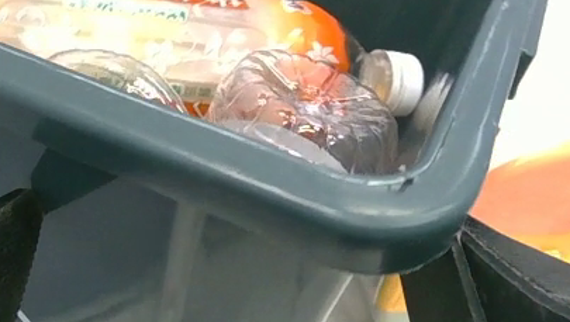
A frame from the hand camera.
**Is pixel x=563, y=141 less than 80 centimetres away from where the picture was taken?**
yep

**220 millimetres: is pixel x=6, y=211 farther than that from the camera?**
nope

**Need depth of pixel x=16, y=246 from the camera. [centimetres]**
13.1

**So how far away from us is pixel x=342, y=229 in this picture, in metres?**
0.103

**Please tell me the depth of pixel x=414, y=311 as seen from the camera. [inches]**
5.4

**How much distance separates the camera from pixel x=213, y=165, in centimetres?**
10.4

